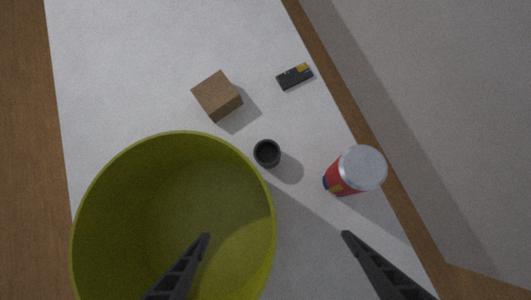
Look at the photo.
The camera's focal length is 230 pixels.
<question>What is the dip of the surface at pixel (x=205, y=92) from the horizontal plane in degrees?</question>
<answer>0</answer>
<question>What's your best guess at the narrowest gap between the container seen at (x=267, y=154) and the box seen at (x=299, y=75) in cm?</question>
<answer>10.9</answer>
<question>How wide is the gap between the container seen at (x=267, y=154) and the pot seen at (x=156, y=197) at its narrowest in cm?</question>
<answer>1.4</answer>
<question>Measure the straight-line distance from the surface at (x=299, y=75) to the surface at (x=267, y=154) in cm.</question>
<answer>16.4</answer>
